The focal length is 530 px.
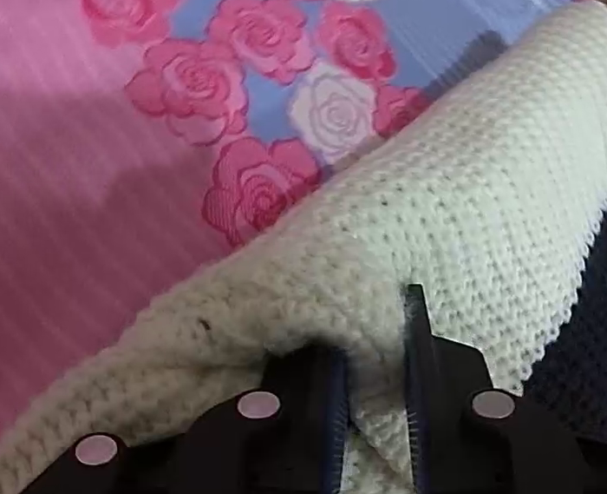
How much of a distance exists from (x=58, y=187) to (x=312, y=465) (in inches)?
2.99

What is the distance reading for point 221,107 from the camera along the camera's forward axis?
0.134 metres

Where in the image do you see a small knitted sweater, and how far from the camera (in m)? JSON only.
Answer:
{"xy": [461, 191], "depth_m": 0.134}

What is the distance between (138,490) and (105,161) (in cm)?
7.1

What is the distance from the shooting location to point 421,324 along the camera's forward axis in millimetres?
104

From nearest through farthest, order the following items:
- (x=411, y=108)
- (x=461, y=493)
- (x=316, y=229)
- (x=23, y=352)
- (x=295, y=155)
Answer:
(x=461, y=493), (x=23, y=352), (x=316, y=229), (x=295, y=155), (x=411, y=108)

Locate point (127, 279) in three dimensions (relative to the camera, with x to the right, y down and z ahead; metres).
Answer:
(-0.037, 0.008, 0.109)

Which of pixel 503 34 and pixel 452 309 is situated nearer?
pixel 452 309

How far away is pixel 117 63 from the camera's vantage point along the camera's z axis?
0.399 ft

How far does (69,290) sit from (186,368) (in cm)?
2.8

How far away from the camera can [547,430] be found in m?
0.072

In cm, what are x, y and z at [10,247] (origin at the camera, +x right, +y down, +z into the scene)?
(-6.0, 0.2, 9.7)

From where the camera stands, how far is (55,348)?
9.6cm

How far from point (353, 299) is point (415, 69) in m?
0.113

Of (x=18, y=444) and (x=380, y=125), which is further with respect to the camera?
(x=380, y=125)

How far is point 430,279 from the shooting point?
4.88 inches

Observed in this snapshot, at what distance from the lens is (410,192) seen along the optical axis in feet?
0.421

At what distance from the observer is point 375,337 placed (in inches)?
4.09
